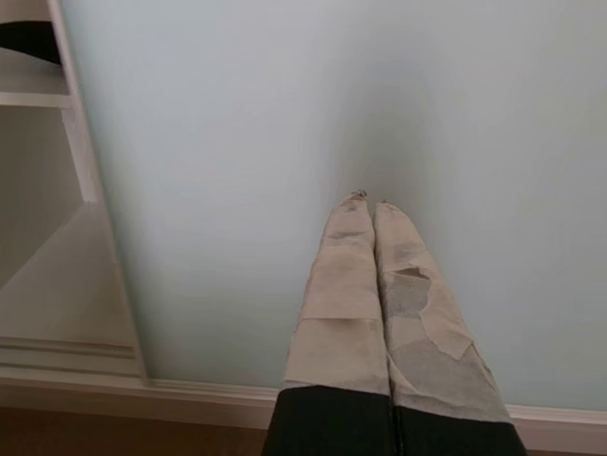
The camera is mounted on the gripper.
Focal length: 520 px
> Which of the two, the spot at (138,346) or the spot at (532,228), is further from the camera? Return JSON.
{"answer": "spot at (138,346)"}
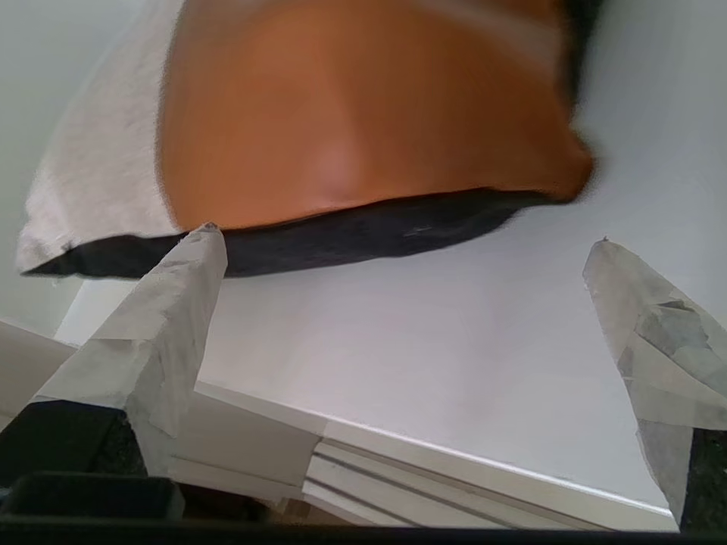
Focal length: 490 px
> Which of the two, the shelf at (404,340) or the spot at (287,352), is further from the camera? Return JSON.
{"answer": "spot at (287,352)"}
